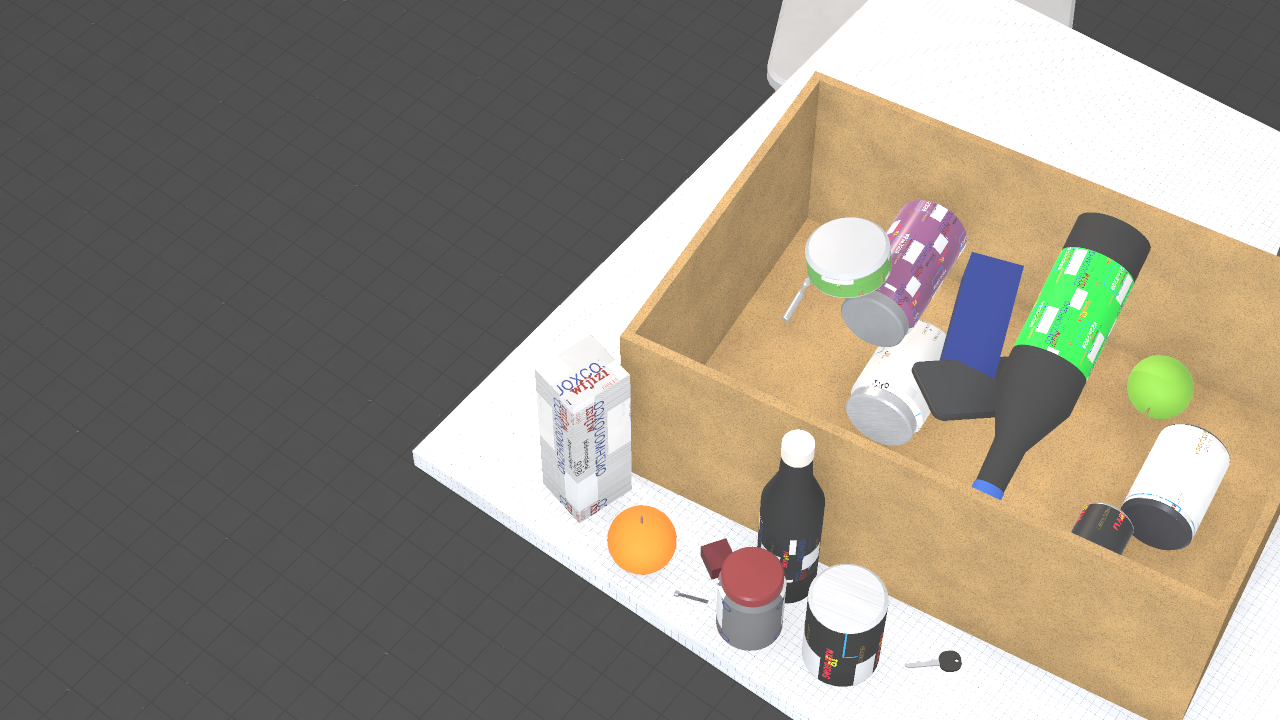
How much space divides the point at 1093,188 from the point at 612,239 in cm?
155.7

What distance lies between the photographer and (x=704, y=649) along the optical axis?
6.765 ft

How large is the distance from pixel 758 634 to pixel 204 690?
1310mm

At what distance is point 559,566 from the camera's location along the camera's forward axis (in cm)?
320.3

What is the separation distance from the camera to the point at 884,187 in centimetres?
227.1

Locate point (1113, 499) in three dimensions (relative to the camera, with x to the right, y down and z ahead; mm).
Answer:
(477, 140, 2150)

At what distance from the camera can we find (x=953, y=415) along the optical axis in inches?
79.76

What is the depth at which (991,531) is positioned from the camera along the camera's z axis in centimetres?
191.5

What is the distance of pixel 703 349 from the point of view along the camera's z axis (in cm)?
222.6

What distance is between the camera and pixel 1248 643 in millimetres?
2054

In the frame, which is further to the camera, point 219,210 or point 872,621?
point 219,210

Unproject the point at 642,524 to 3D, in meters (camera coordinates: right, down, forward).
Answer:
(0.002, 0.159, 2.064)

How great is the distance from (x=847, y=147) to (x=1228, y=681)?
2.195ft

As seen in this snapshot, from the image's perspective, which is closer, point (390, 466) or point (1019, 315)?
point (1019, 315)

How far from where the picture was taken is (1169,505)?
205.8cm

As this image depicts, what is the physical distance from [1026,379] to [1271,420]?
0.369 metres
